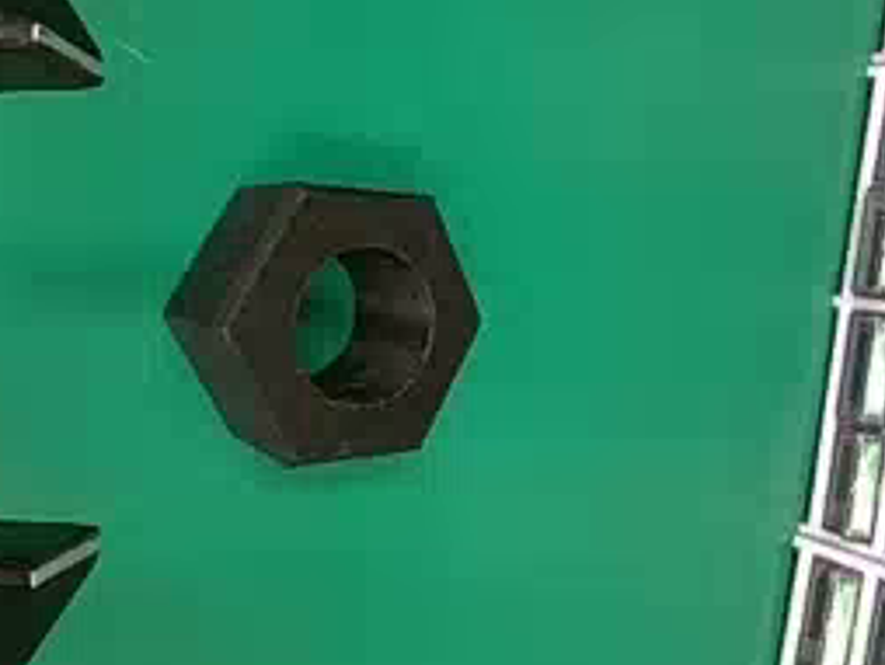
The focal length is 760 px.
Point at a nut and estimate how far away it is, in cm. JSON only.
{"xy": [280, 329], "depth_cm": 22.0}
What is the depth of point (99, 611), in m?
0.247
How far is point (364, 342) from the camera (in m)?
0.281
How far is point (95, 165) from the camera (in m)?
0.235
